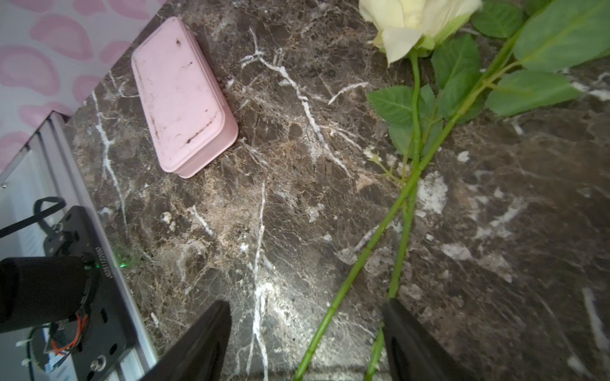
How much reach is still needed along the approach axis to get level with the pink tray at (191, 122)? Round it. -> 7 in
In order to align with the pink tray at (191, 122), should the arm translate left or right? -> left
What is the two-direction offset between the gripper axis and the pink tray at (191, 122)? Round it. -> left 5 in; up 2 in
